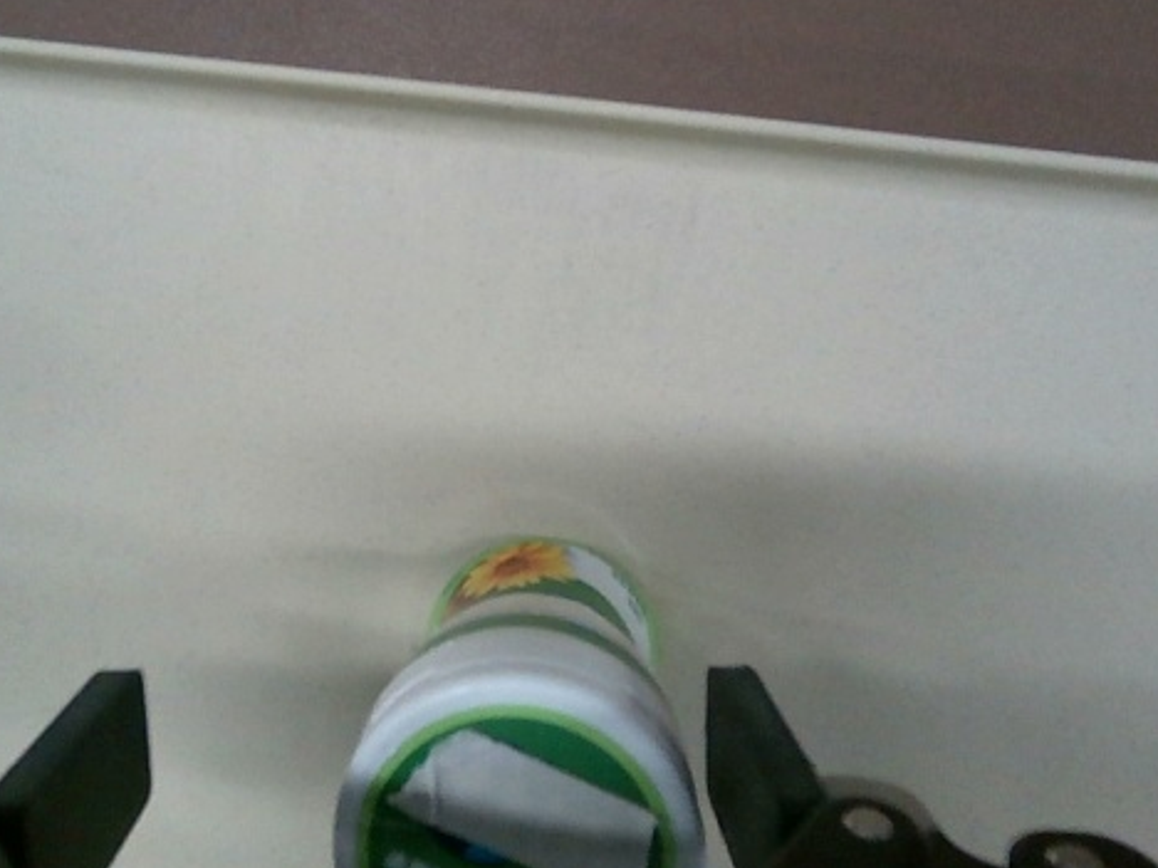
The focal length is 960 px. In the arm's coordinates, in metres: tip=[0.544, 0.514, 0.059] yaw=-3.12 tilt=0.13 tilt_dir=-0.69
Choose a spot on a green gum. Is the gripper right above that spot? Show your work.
Green gum: pixel (518, 807)
Going straight down, the gripper lands at: (431, 677)
Error right in the picture ≈ 0.015 m
Error up in the picture ≈ -0.010 m
Picture right, in the arm's axes = (cos(yaw), sin(yaw)) = (cos(-3.12), sin(-3.12)) = (-1.000, -0.022)
Picture up, in the arm's axes = (-sin(yaw), cos(yaw)) = (0.022, -1.000)
Move = error right * picture right + error up * picture up = 0.015 * (-1.000, -0.022) + (-0.010) * (0.022, -1.000) = (-0.015, 0.010) m
Target = tip + move = (0.544, 0.514) + (-0.015, 0.010) = (0.529, 0.524) m
Distance to move = sqrt((-0.015)^2 + 0.010^2) = 0.018 m
Lined up (within 0.02 m)? 0.018 < 0.02, so yes
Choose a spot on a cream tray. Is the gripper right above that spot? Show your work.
Cream tray: pixel (60, 251)
Going straight down, the gripper lands at: (431, 677)
Error right in the picture ≈ -0.100 m
Error up in the picture ≈ 0.076 m
Picture right, in the arm's axes = (cos(yaw), sin(yaw)) = (cos(-3.12), sin(-3.12)) = (-1.000, -0.022)
Picture up, in the arm's axes = (-sin(yaw), cos(yaw)) = (0.022, -1.000)
Move = error right * picture right + error up * picture up = -0.100 * (-1.000, -0.022) + 0.076 * (0.022, -1.000) = (0.102, -0.074) m
Target = tip + move = (0.544, 0.514) + (0.102, -0.074) = (0.646, 0.440) m
Distance to move = sqrt(0.102^2 + (-0.074)^2) = 0.126 m
Lined up (within 0.02 m)? 0.126 >= 0.02, so no
